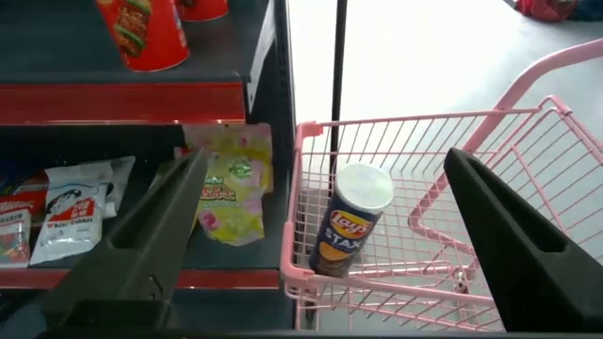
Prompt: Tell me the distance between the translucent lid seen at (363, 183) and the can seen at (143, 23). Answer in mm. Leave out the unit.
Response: 266

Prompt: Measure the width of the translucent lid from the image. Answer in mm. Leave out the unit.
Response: 66

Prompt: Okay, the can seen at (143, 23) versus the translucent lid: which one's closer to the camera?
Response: can

